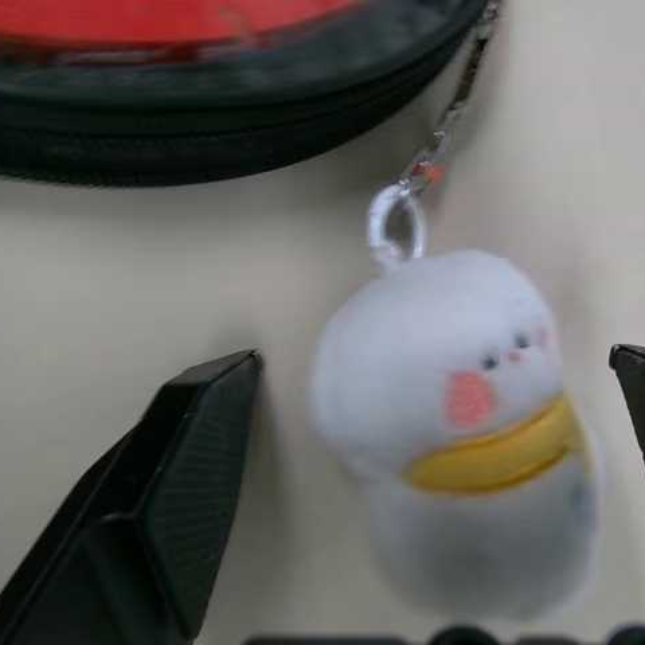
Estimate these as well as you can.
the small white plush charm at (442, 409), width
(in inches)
I'd put it at 1.6 inches.

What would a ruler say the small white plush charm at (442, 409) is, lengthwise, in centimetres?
Looks like 6.4 centimetres.

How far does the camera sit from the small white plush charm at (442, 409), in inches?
Close to 3.3 inches.

